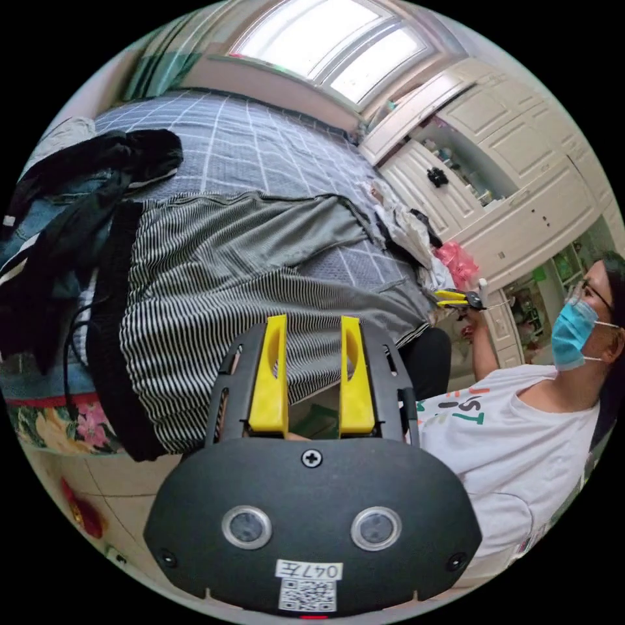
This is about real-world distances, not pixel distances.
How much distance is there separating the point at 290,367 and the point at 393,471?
0.20 m

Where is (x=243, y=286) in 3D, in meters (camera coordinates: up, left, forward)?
(0.042, 0.096, 0.235)

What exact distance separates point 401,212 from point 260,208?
625 mm

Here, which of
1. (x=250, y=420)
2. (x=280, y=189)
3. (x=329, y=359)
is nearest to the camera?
(x=250, y=420)

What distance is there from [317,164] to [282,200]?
1.603 feet

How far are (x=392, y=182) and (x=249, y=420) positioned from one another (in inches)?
64.13

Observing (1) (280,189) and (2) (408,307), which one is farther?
(2) (408,307)

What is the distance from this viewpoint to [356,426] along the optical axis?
61 mm

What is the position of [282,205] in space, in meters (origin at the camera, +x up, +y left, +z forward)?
(0.253, 0.072, 0.366)

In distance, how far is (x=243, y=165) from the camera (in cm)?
36.0

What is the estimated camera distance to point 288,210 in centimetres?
35.5

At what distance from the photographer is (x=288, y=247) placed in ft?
1.08

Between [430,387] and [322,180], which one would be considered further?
[322,180]

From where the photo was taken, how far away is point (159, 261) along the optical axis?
0.568 ft

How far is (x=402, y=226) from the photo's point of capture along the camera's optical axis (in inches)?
24.61

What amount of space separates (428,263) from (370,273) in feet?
1.32

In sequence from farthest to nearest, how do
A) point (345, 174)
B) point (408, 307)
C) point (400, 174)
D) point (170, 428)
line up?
1. point (400, 174)
2. point (345, 174)
3. point (408, 307)
4. point (170, 428)

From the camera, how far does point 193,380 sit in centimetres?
15.2

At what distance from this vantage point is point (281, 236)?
0.32 m

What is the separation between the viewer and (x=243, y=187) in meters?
0.33

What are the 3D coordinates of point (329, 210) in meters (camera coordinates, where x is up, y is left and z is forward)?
(0.311, -0.044, 0.482)

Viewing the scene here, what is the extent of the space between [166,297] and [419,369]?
0.57 meters

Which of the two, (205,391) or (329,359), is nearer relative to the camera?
(205,391)
